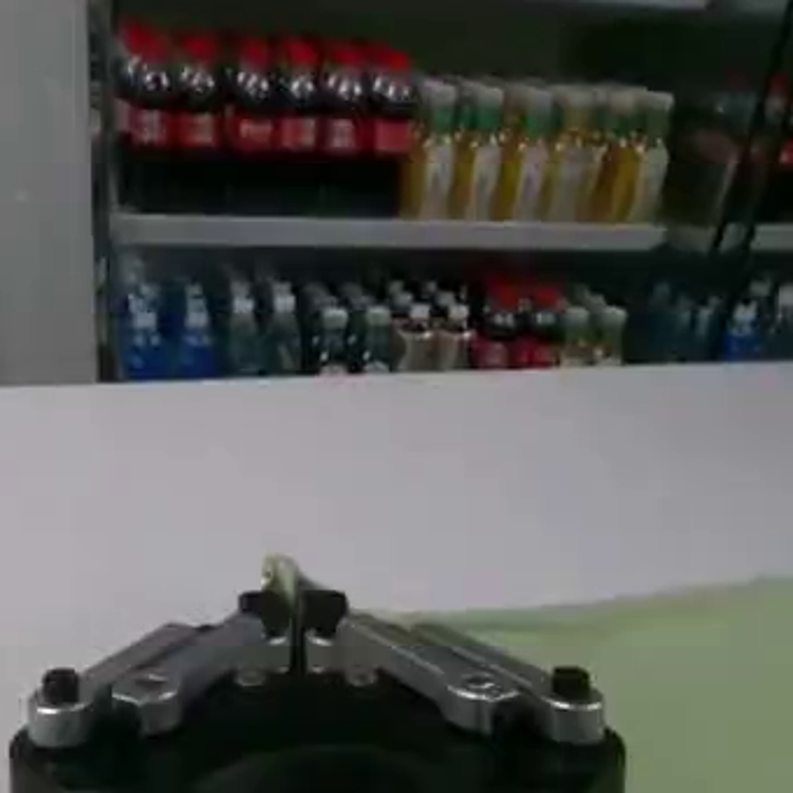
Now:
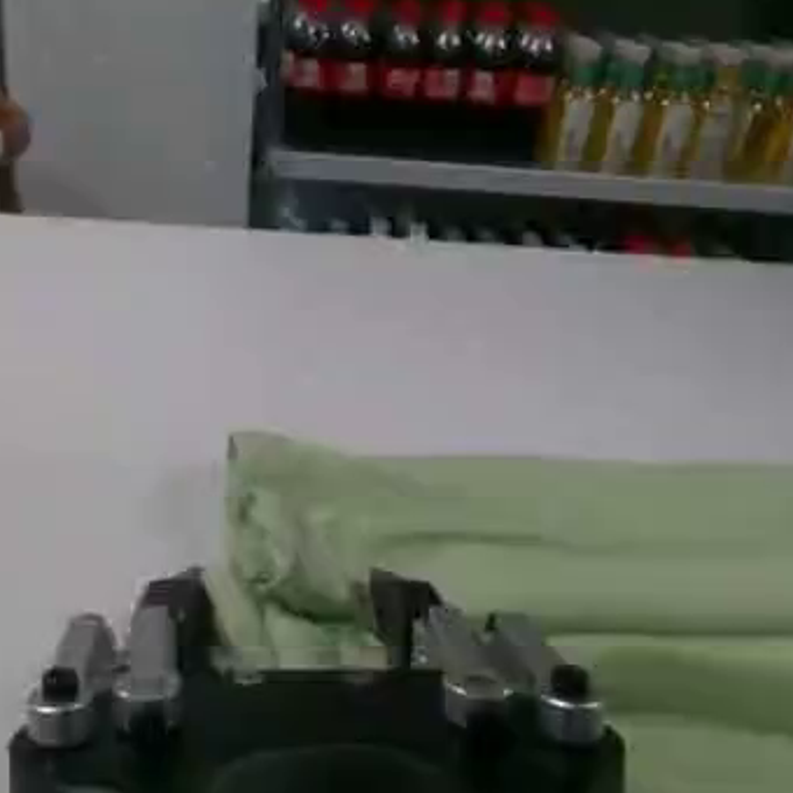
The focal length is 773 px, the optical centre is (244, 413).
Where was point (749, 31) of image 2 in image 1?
[575, 70]
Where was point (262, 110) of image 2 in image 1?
[101, 170]
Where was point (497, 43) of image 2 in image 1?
[353, 88]
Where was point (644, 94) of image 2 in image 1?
[500, 138]
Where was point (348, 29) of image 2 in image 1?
[189, 74]
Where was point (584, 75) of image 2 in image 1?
[440, 121]
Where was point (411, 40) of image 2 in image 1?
[260, 87]
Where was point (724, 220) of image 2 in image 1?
[573, 255]
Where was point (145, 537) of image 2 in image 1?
out of view
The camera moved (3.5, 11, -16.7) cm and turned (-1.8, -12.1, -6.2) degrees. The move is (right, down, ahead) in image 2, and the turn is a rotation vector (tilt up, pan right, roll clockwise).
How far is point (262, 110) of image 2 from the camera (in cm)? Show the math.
Same point in image 1: (101, 170)
Lens distortion: small
Without the rotation = (101, 170) rotated by (1.8, 12.1, 6.2) degrees = (293, 141)
Parallax in x = 293 − 262 = 31 px
Pixels from centre = 293 − 244 = 49 px
Depth = (focal length × move right − pixels from centre × move ahead) ÷ parallax = (773 × 3.5 − 49 × (-16.7)) ÷ 31 = (2705.5 − (-818.3)) ÷ 31 = 3523.8 ÷ 31 = 113.7 cm
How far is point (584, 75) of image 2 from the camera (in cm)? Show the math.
Same point in image 1: (440, 121)
Lens distortion: small
Without the rotation = (440, 121) rotated by (1.8, 12.1, 6.2) degrees = (666, 101)
Parallax in x = 666 − 584 = 82 px
Pixels from centre = 666 − 244 = 422 px
Depth = (focal length × move right − pixels from centre × move ahead) ÷ parallax = (773 × 3.5 − 422 × (-16.7)) ÷ 82 = (2705.5 − (-7047.4)) ÷ 82 = 9752.9 ÷ 82 = 118.9 cm
